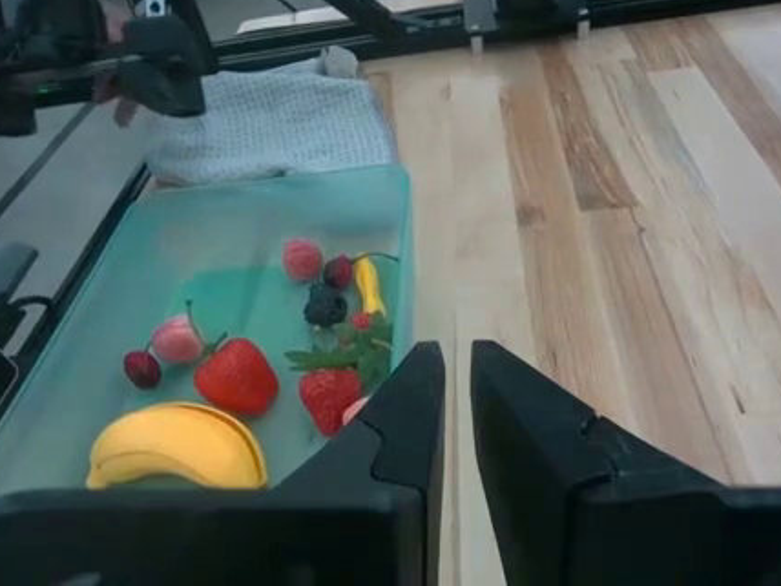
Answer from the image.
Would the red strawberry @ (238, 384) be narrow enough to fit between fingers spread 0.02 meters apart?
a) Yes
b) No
b) No

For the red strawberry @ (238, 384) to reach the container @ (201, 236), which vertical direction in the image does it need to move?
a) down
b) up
b) up

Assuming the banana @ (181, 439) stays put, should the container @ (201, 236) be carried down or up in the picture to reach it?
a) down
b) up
a) down

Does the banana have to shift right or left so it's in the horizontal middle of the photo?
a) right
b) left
a) right

